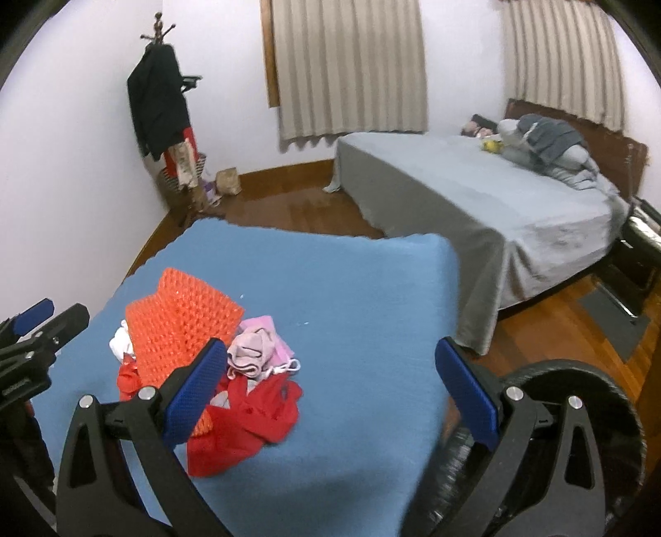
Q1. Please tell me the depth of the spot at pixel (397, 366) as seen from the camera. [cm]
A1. The spot at pixel (397, 366) sits about 25.5 centimeters away.

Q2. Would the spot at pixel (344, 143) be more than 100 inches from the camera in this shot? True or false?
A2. false

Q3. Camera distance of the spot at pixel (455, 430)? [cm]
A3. I'd say 17.3 centimeters.

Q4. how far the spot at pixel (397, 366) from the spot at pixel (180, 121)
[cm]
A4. 156.0 centimeters

